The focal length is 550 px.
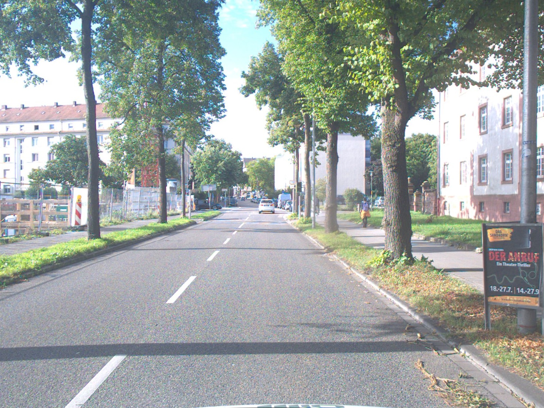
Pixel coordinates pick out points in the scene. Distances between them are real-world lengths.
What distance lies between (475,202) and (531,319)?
34.9m

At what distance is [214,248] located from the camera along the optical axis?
18.2 meters

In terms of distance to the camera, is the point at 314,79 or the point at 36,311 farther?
the point at 314,79

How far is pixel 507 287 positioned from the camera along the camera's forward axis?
20.3ft

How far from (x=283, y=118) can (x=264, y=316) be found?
38741 mm

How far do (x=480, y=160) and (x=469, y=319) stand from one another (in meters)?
34.1

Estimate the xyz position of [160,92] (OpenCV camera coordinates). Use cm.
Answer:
(-570, -542, 2814)

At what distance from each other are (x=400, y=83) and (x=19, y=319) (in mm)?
8052

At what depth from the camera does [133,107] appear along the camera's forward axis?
30705mm

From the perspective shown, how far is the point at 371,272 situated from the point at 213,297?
3844 mm

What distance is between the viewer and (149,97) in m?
28.6

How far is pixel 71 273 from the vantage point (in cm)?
1208

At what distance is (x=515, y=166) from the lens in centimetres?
3301

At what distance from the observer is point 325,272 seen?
39.6 feet

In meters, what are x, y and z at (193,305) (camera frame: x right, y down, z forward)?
(-1.13, 1.41, 8.00)

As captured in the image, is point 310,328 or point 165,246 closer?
point 310,328

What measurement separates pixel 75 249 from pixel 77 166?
68122mm

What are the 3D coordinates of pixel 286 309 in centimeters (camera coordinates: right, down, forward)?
(21, 144, 781)

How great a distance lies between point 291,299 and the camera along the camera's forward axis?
28.5 ft

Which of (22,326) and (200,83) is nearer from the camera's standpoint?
(22,326)

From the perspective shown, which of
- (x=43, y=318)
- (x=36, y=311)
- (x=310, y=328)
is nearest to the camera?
(x=310, y=328)

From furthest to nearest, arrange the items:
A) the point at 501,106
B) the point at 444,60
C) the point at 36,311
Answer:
the point at 501,106 → the point at 444,60 → the point at 36,311

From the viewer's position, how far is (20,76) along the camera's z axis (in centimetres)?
1872
